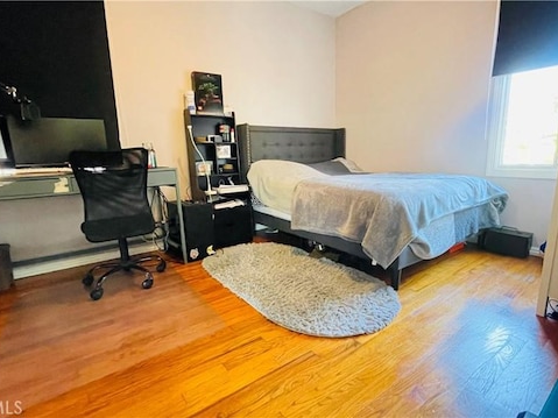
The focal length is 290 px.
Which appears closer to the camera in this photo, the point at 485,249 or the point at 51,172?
the point at 51,172

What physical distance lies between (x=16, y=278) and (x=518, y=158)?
4.59m

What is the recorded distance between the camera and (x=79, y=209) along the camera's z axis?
109 inches

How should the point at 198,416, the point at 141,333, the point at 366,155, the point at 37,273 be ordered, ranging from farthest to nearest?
the point at 366,155 > the point at 37,273 > the point at 141,333 > the point at 198,416

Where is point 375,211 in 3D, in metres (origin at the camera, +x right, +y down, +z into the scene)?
(0.65, 0.02, 1.89)

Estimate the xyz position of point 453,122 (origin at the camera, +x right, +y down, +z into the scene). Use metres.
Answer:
(1.89, -0.93, 3.02)

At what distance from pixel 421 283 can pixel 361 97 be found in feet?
9.06

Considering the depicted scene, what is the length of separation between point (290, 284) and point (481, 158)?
2381 mm

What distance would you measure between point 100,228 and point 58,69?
1442mm

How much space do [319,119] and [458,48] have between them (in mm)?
1853

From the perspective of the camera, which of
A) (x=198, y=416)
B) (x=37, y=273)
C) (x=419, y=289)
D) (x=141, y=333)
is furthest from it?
(x=37, y=273)

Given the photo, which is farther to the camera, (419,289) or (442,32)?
(442,32)

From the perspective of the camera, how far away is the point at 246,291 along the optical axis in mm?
2108

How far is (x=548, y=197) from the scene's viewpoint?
8.14 ft

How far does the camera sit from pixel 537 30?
2.38 meters

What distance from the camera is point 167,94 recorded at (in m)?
3.01

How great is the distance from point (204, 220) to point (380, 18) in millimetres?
3250

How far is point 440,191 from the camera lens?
210 cm

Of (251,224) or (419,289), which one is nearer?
(419,289)

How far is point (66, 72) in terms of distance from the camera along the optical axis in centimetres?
254

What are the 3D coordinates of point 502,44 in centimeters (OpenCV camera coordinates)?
(208, -153, 257)

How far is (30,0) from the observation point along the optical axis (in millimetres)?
2364

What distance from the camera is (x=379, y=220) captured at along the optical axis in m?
1.86
